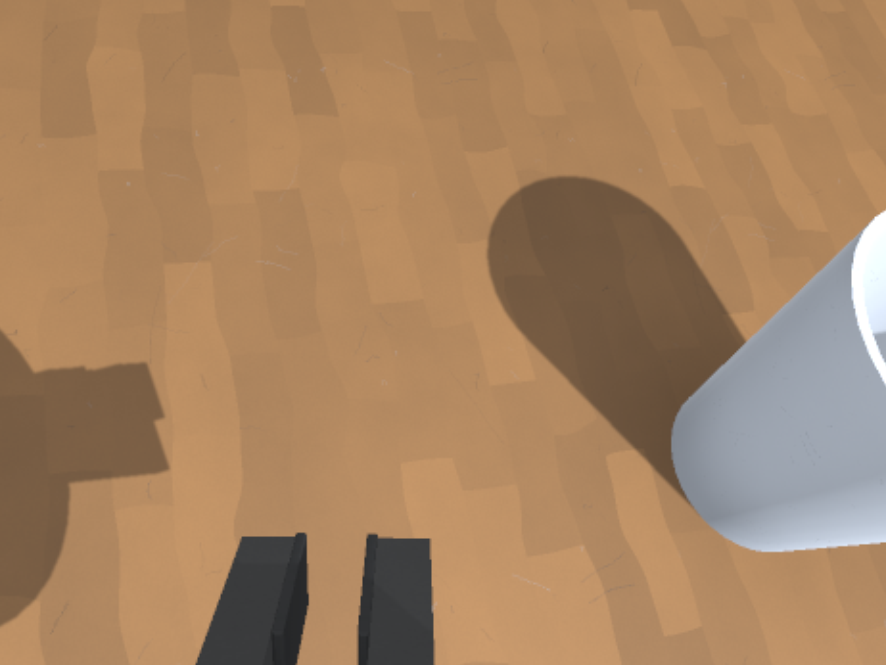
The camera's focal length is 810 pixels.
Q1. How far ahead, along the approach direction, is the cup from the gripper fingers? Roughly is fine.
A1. 58 millimeters

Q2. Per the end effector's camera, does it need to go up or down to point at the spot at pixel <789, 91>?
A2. up

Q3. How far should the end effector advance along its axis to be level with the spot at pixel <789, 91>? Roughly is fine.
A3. 271 millimeters

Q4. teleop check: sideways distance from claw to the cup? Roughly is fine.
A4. right 114 millimeters

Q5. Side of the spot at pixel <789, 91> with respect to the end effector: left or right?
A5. right

